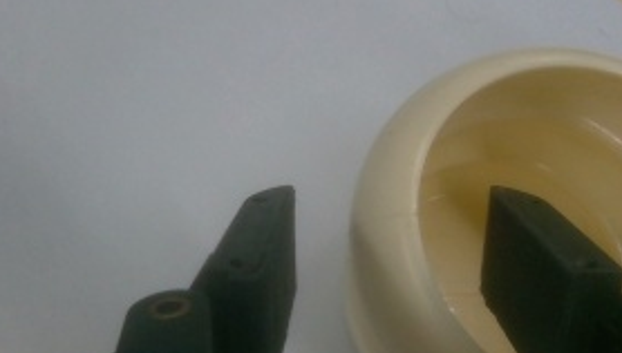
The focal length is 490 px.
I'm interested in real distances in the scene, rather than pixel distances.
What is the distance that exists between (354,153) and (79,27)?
0.502 feet

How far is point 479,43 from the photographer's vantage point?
0.245m

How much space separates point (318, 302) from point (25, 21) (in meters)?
0.204

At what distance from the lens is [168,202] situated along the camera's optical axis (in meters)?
0.216

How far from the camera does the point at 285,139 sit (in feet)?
0.744

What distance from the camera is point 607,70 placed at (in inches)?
4.21

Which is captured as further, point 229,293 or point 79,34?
point 79,34

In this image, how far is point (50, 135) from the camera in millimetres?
231

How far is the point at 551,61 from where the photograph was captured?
108mm

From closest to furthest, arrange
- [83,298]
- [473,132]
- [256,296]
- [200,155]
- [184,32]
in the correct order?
1. [256,296]
2. [473,132]
3. [83,298]
4. [200,155]
5. [184,32]

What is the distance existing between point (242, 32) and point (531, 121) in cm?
16.2

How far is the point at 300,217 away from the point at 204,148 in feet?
0.182

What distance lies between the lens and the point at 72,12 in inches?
10.15

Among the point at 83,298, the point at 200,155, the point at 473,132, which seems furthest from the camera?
the point at 200,155

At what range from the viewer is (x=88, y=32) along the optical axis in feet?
0.829

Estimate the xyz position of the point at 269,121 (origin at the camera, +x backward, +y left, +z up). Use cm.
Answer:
(-23.0, 1.9, 2.5)

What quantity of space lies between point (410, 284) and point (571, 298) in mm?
26

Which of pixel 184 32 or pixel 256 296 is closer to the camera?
pixel 256 296

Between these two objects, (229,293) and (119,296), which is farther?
(119,296)

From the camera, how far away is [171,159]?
0.735 ft

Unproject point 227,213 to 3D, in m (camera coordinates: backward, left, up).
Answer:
(-0.213, 0.036, -0.016)

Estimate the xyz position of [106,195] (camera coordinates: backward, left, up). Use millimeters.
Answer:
(-218, 89, -8)
